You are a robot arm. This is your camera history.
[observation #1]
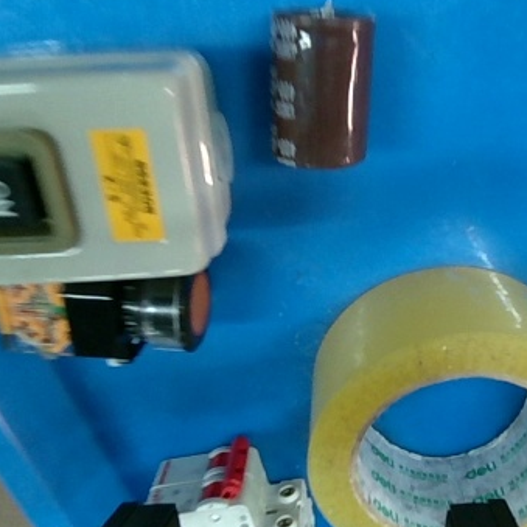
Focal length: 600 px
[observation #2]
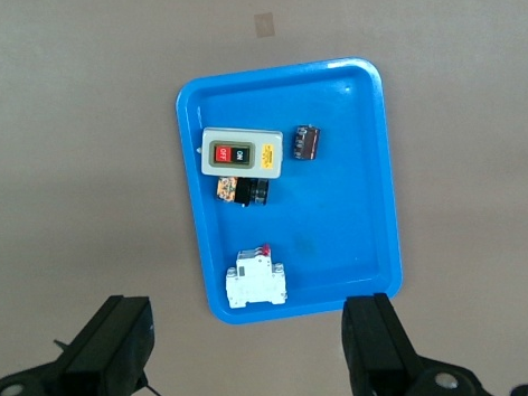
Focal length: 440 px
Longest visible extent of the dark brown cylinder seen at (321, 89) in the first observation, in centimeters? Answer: Around 4.4 cm
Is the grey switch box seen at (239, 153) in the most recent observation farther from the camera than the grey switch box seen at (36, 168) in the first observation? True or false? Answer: True
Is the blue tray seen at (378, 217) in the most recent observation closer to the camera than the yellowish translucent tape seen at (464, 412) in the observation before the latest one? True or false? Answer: False
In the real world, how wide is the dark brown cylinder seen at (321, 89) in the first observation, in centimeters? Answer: Around 2.9 cm
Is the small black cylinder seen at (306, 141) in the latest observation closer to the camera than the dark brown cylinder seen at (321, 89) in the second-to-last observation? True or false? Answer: False
